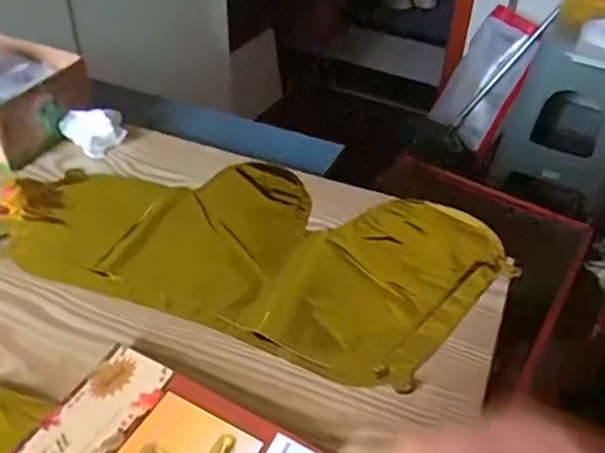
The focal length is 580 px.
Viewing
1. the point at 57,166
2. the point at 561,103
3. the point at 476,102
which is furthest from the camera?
the point at 476,102

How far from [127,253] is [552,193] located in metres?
1.85

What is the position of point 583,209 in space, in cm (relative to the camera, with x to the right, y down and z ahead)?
(101.0, -6.2, 201.9)

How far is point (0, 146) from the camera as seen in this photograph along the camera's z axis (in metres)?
0.57

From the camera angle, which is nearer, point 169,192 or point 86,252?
point 86,252

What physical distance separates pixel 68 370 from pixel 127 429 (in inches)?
2.76

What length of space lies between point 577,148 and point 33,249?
5.788ft

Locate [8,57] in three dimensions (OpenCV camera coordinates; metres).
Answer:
(-0.317, -0.185, 0.647)

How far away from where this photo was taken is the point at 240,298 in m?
0.46

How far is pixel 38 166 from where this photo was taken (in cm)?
60.0

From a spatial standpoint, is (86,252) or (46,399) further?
(86,252)

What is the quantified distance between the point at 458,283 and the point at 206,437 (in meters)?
0.23

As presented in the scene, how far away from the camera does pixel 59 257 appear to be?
498mm

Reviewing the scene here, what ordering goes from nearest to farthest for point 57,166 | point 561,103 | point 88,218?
point 88,218 < point 57,166 < point 561,103

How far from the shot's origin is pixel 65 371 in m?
0.41

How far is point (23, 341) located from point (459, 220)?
1.194ft

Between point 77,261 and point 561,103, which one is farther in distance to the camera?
point 561,103

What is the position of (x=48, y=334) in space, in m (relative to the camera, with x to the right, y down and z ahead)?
(-0.179, 0.076, 0.435)

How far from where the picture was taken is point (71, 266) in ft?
1.61

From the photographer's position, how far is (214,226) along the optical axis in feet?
1.74

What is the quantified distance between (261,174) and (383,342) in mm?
231

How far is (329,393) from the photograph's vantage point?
395 mm

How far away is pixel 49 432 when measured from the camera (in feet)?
1.22
